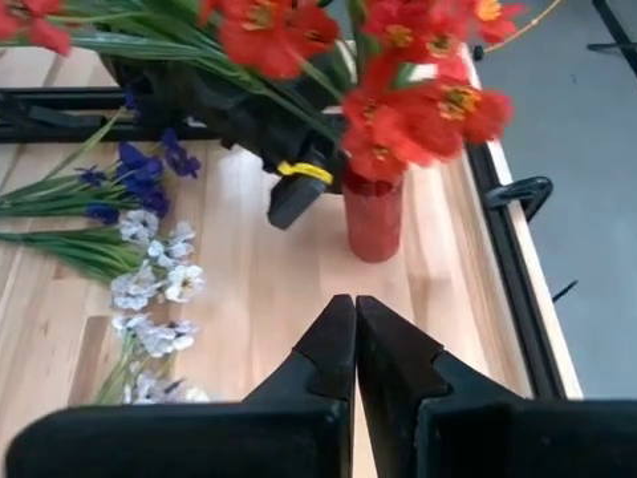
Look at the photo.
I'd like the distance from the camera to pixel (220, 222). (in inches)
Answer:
18 in.
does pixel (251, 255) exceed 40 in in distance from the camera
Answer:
No.
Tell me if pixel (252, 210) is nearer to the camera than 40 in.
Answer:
Yes.
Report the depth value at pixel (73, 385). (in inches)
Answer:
15 in.
